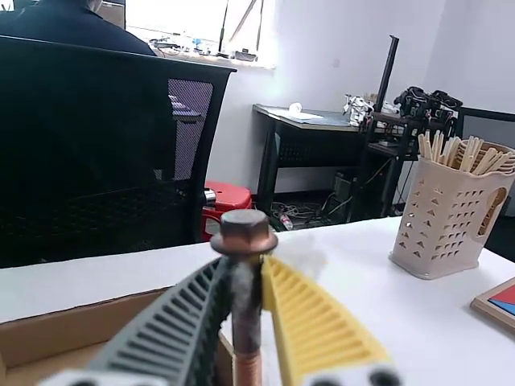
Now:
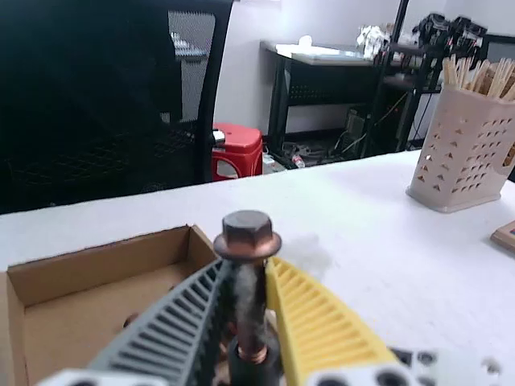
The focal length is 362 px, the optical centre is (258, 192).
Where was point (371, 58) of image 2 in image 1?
[356, 124]
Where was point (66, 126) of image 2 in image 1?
[61, 182]
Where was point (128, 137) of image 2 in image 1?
[121, 193]
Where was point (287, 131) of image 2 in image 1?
[276, 191]
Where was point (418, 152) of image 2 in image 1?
[399, 219]
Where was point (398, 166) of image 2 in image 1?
[381, 231]
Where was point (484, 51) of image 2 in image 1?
[460, 123]
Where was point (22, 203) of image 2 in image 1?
[8, 257]
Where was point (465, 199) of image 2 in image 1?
[445, 266]
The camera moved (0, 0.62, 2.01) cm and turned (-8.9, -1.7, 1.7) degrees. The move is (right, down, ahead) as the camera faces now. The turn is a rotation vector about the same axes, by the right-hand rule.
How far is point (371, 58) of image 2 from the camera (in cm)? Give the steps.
Same point in image 1: (356, 124)
Lens distortion: small
With the camera's turn undone = (356, 124) rotated by (8.9, 1.7, -1.7) degrees = (369, 59)
Disparity in x = 369 − 371 = -2 px, too small to triangulate
Depth ≈ 187.1 cm
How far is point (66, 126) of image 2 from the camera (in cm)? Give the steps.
Same point in image 1: (61, 182)
Lens distortion: small
With the camera's turn undone = (61, 182) rotated by (8.9, 1.7, -1.7) degrees = (71, 131)
Disparity in x = 71 − 66 = 5 px, too small to triangulate
Depth ≈ 67.4 cm
